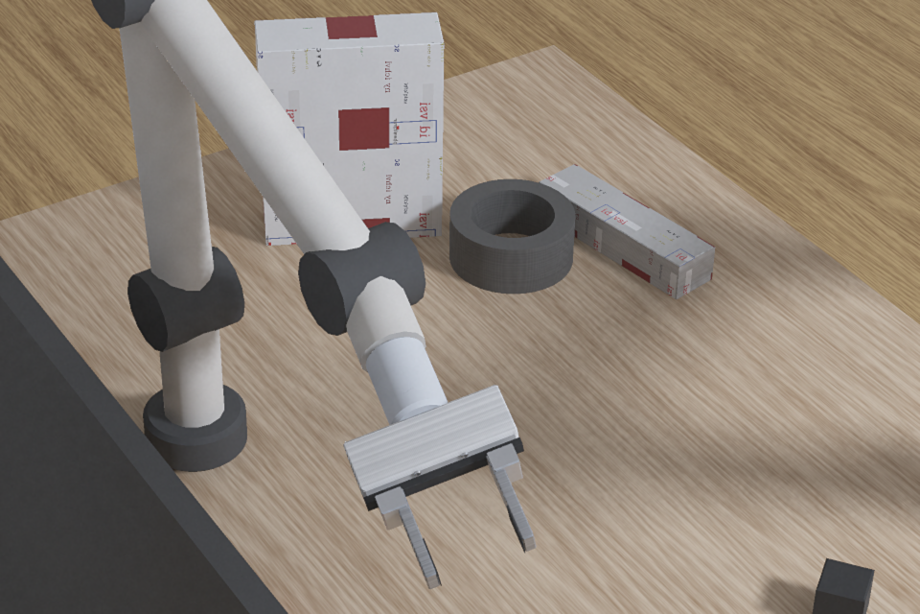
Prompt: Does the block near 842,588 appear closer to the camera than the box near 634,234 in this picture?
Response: yes

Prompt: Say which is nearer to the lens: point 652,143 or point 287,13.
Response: point 652,143

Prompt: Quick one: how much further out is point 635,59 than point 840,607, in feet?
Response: 7.3 ft

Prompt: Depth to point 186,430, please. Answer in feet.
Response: 5.8 ft

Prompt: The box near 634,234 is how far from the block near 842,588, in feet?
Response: 1.5 ft

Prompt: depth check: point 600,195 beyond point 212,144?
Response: no

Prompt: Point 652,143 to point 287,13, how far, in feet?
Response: 6.2 ft

